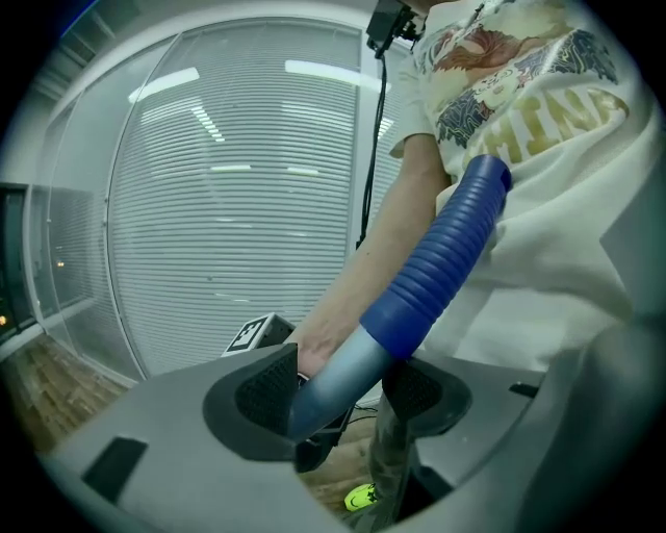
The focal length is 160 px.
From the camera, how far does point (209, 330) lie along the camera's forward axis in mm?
573

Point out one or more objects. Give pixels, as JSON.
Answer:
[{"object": "mop handle", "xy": [333, 380]}]

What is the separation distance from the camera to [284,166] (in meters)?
0.54

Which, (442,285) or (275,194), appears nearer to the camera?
(442,285)

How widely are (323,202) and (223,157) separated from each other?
45.3cm

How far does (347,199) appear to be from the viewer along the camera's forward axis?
2.078 feet

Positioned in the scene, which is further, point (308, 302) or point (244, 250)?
point (308, 302)

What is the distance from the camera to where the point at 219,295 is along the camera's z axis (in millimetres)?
562

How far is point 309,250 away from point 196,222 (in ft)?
1.58

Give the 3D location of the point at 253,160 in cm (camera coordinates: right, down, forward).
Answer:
(-32.8, -41.8, 50.3)

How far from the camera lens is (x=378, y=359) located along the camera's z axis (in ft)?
0.21

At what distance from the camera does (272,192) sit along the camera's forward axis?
0.55 meters

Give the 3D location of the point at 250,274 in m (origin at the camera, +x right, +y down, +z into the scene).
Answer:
(-0.350, 0.029, 0.586)

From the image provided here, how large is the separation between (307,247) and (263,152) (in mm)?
428

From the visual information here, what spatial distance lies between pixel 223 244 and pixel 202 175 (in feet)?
0.98

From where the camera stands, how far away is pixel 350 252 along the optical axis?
67.4 cm

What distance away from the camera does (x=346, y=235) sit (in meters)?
0.66
